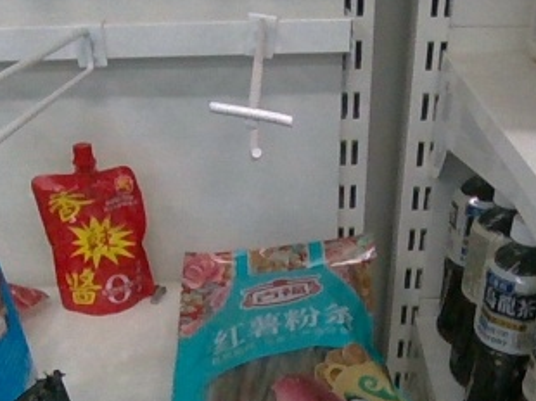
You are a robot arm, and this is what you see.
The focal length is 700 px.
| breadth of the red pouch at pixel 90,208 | 9.3 cm. |
